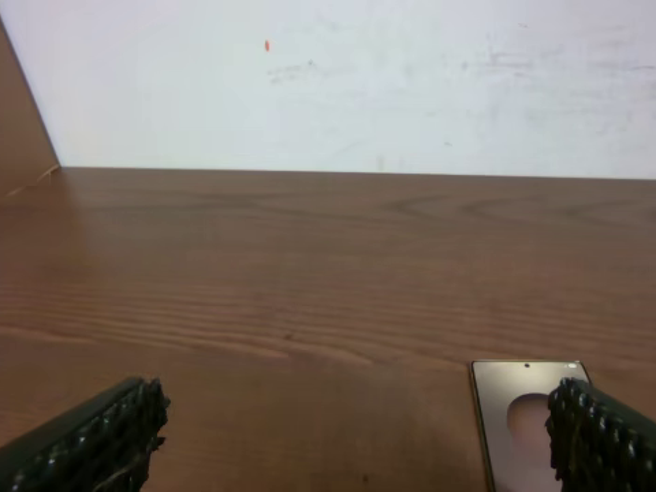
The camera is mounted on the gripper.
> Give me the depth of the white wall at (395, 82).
Depth: 55.3 centimeters.
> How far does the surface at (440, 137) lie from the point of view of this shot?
It's about 57.8 centimeters away.
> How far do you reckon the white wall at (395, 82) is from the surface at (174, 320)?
Best guess: 38.4 centimeters.
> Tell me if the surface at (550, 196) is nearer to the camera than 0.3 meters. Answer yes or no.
no
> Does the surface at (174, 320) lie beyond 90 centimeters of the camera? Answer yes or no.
no
